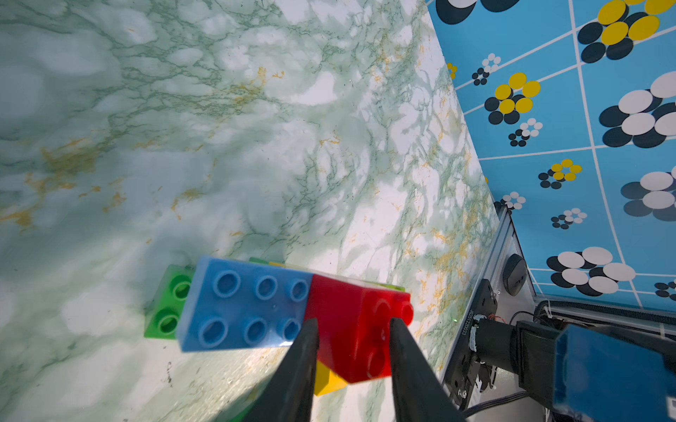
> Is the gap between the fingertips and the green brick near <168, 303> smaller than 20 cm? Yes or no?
Yes
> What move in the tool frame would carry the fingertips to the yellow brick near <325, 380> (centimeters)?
Left by 1.9 cm, down by 12.9 cm, forward by 5.0 cm
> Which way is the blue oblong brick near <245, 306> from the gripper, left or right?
Left
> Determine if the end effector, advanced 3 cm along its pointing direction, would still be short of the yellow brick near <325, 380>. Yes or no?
Yes
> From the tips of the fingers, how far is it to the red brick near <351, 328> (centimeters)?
About 0.8 cm
